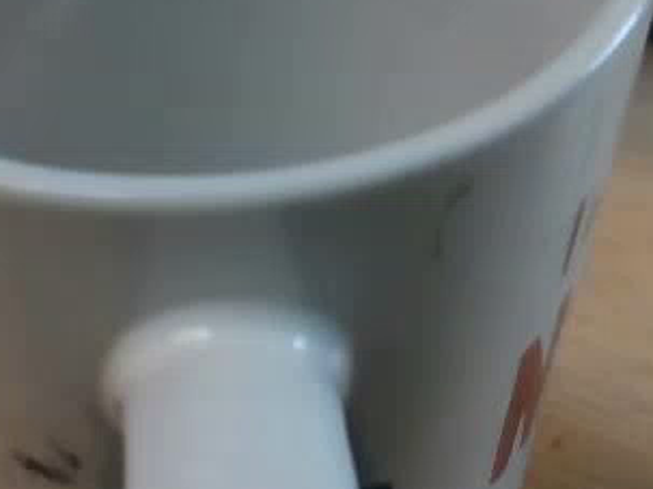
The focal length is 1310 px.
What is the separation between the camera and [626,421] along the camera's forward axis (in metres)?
0.295

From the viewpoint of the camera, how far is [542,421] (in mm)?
295

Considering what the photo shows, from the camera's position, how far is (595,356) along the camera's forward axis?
306 millimetres

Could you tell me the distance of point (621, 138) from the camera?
0.350 m

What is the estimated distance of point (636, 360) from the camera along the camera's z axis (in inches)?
12.04

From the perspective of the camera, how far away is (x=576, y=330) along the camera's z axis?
1.021 feet
